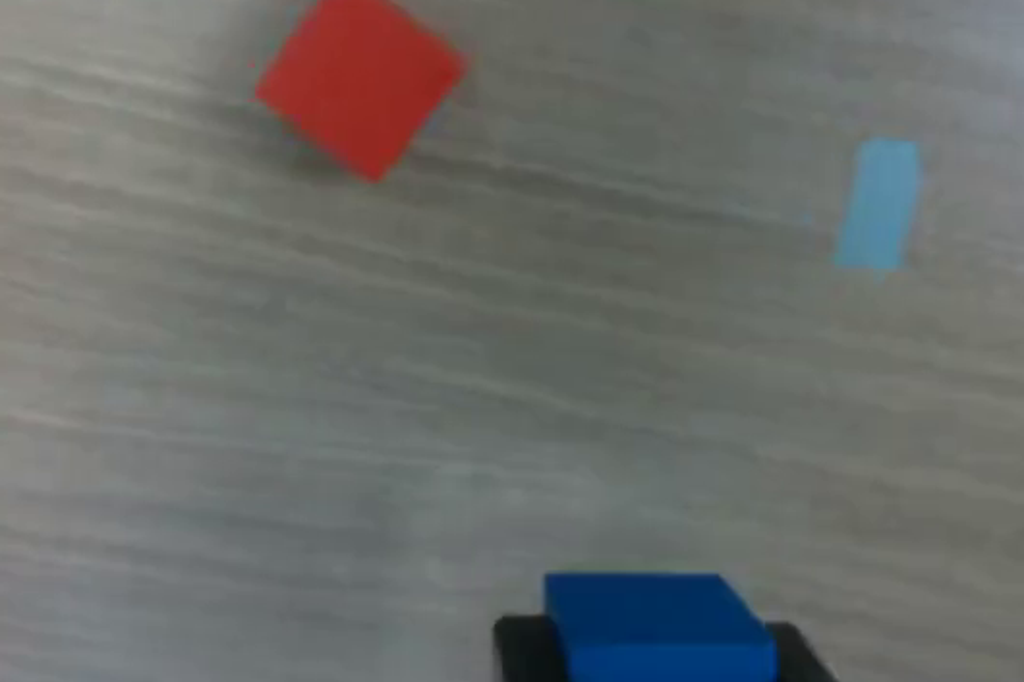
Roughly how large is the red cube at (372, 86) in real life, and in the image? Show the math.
True span ≈ 2.5 cm
Edge pixels: (298, 28), (422, 125)
Span in the image = sqrt((422 - 298)^2 + (125 - 28)^2) = 157 px
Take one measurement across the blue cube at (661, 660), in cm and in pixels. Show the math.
True span ≈ 2.5 cm
Edge pixels: (567, 660), (775, 660)
Span in the image = 775 - 567 = 208 px
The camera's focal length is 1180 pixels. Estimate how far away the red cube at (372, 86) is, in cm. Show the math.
Depth = focal length * true span / span in the image = 1180 * 2.5 / 157 = 18.8 cm
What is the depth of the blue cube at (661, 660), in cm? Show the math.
Depth = focal length * true span / span in the image = 1180 * 2.5 / 208 = 14.2 cm
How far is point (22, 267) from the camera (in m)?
0.23
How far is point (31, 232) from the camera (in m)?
0.23
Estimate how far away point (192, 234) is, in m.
0.23
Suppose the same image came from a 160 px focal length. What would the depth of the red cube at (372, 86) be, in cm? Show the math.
Depth = focal length * true span / span in the image = 160 * 2.5 / 157 = 2.5 cm
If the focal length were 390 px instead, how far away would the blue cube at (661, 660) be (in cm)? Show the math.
Depth = focal length * true span / span in the image = 390 * 2.5 / 208 = 4.7 cm
